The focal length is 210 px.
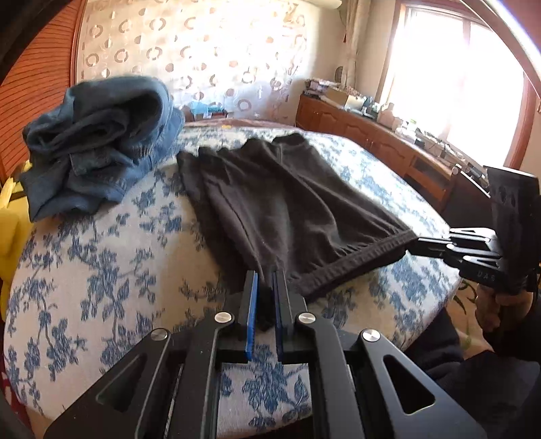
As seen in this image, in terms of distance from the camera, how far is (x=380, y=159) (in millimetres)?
1315

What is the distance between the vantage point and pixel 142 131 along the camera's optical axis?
149mm

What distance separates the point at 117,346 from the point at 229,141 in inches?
13.83

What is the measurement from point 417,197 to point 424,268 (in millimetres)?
232

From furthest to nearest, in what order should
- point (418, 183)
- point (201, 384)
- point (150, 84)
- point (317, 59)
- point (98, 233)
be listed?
point (317, 59) > point (418, 183) > point (98, 233) > point (150, 84) > point (201, 384)

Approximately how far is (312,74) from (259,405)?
249.7 centimetres

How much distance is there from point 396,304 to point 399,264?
5.7cm

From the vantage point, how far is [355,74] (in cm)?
159.0

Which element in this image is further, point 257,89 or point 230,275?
point 257,89

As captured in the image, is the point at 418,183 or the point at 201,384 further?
the point at 418,183

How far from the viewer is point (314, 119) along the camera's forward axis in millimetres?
1844

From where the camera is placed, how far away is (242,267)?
161mm

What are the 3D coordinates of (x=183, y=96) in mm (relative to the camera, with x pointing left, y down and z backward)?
(753, -1199, -1536)

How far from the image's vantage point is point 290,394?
0.099 m

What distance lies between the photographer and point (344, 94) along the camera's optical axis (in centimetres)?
150.1

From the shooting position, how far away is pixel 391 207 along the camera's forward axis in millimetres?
291

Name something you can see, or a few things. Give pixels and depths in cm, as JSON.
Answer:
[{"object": "wooden dresser", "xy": [372, 134], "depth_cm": 133.2}, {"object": "black pants", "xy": [287, 209], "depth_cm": 21.0}]

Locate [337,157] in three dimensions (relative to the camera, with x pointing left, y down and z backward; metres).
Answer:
(-0.144, -0.142, -0.394)
